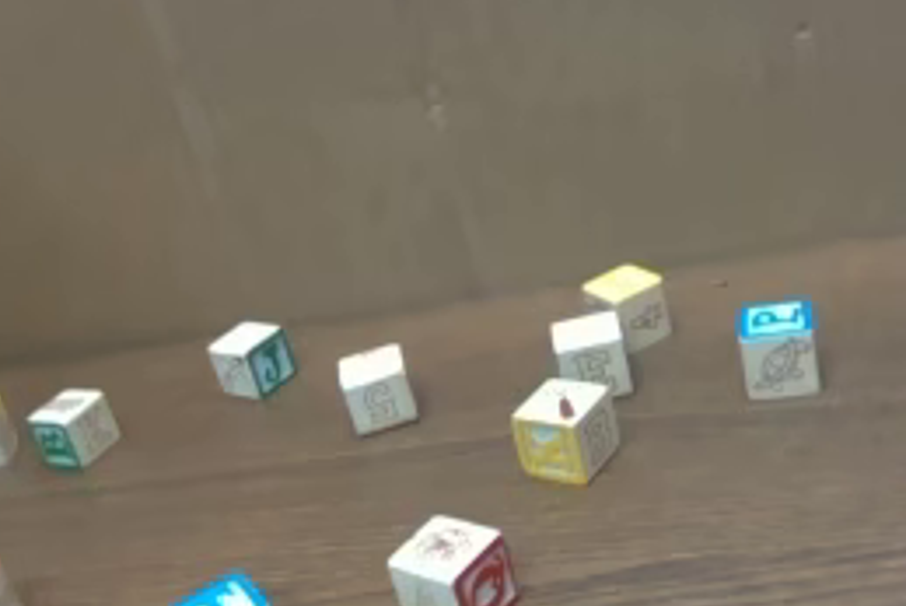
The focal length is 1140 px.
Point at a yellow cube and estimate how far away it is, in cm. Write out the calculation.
Location: (568, 418)
Opposite edges: (515, 430), (617, 430)
Span in the image = 617 − 515 = 102 px
Physical span ≈ 4.1 cm
Depth = focal length × physical span / span in the image = 1140 × 4.1 / 102 = 45.8 cm
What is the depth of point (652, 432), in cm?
48.0
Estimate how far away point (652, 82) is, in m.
0.584
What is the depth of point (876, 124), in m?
0.569
